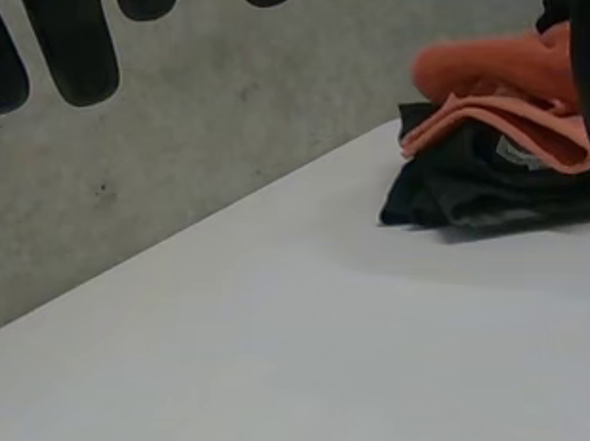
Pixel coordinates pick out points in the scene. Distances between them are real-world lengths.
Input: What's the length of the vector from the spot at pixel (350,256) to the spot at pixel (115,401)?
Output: ~22.0 cm
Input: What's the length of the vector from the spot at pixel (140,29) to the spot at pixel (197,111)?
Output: ~10.4 cm
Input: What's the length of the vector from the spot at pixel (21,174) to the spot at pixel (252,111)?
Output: ~27.7 cm
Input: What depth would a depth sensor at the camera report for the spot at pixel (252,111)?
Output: About 85.7 cm.
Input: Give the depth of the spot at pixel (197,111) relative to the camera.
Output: Its depth is about 80.7 cm.
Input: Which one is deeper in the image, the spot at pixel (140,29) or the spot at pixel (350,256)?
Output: The spot at pixel (140,29).
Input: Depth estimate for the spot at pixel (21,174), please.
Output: The depth is 68.6 cm.
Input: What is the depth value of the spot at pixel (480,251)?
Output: It's roughly 54.9 cm from the lens.
